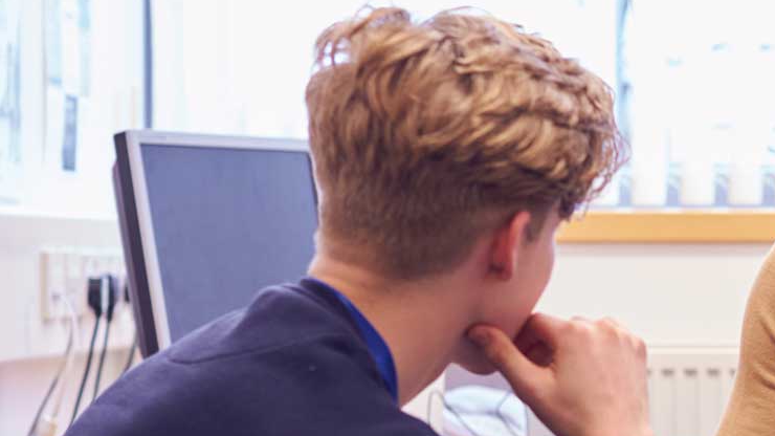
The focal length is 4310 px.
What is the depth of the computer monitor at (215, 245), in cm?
452.2
